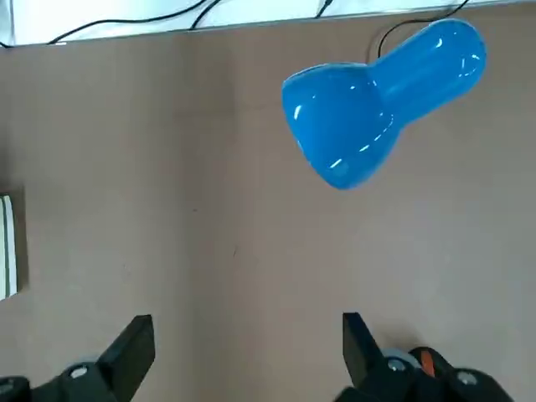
Query: For a student exercise: find the displacement, in the gripper frame, from the fingertips to the blue lamp near (377,100).
[A] right 85 mm / up 118 mm / forward 90 mm [B] right 85 mm / down 118 mm / forward 90 mm [C] left 85 mm / up 118 mm / forward 90 mm [D] left 85 mm / down 118 mm / forward 90 mm
Result: A
